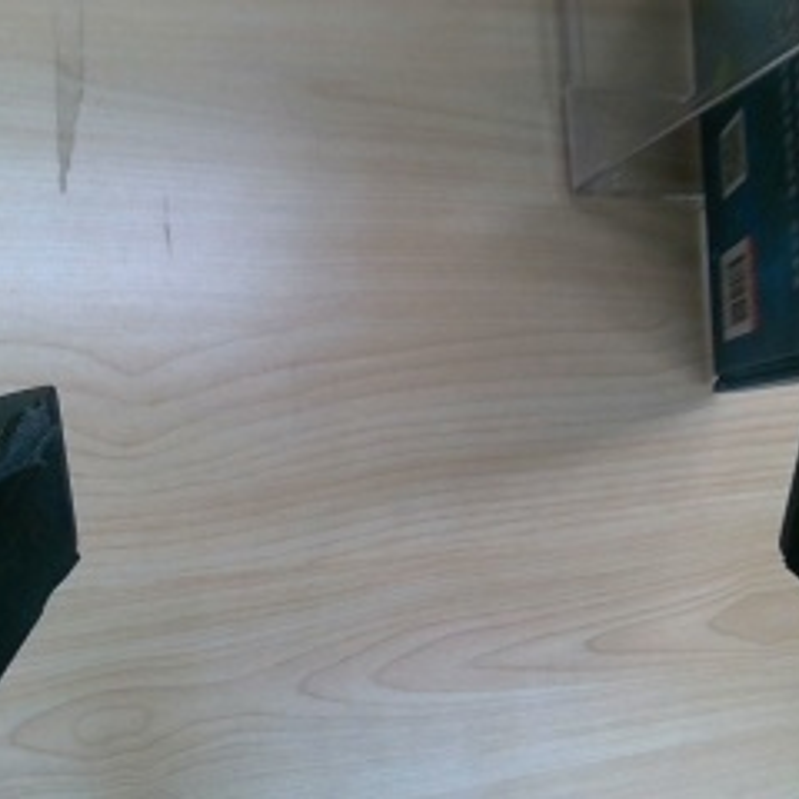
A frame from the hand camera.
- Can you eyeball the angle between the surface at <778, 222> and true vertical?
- roughly 22 deg
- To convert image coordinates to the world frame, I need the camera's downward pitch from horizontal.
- roughly 72 deg
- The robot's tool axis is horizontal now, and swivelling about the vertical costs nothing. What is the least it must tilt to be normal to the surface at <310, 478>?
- roughly 90 deg
